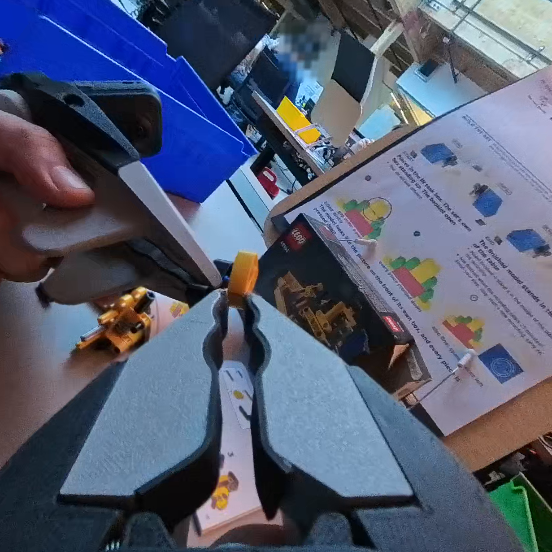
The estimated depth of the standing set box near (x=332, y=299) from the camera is 0.312 metres.
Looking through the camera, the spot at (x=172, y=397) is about 0.079 metres away.
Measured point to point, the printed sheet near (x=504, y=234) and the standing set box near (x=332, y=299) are 0.211 metres apart.
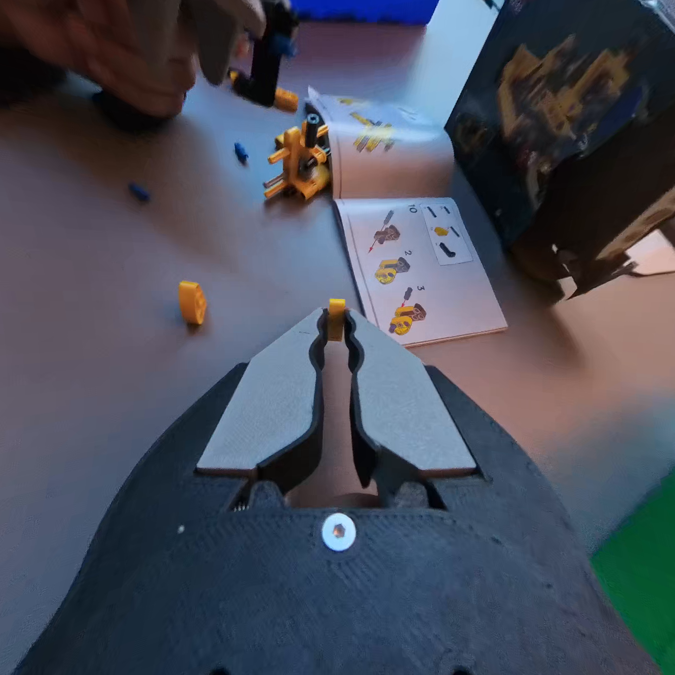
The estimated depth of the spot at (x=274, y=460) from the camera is 0.065 metres.
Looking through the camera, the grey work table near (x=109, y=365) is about 0.144 metres away.
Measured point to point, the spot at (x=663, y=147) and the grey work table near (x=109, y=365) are 0.294 metres apart.
